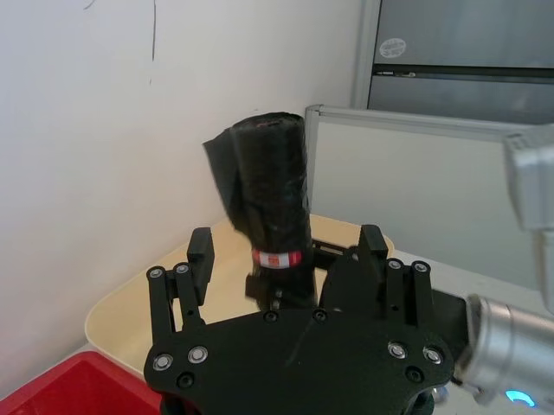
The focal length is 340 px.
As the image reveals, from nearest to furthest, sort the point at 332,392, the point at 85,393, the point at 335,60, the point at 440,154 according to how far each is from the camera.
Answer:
the point at 332,392, the point at 85,393, the point at 440,154, the point at 335,60

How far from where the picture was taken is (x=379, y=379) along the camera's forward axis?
0.10 metres

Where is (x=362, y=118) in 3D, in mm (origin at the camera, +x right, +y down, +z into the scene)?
(155, -155, 631)

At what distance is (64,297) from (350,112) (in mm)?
533

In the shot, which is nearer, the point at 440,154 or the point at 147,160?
the point at 147,160

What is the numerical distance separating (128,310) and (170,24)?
0.994ft

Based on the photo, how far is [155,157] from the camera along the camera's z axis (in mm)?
387

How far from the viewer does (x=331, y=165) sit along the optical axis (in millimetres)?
699

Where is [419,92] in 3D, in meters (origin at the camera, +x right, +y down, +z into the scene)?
(0.323, -0.251, 0.777)

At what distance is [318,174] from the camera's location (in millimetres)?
720

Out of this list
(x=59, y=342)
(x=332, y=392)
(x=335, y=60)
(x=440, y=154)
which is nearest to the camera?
(x=332, y=392)

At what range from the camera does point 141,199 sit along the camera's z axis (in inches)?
15.24

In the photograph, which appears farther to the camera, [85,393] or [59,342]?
[59,342]

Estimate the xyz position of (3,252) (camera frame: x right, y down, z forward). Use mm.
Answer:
(-228, 41, 281)

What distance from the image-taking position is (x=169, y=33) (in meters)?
0.35

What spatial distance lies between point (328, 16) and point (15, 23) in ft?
1.79

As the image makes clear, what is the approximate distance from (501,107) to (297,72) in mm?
447

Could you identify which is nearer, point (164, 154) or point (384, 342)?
point (384, 342)

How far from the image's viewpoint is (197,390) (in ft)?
0.31

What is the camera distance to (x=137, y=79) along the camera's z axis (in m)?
0.34

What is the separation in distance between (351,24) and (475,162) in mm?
411

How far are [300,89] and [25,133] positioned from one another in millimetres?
466

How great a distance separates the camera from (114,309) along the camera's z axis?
1.128ft
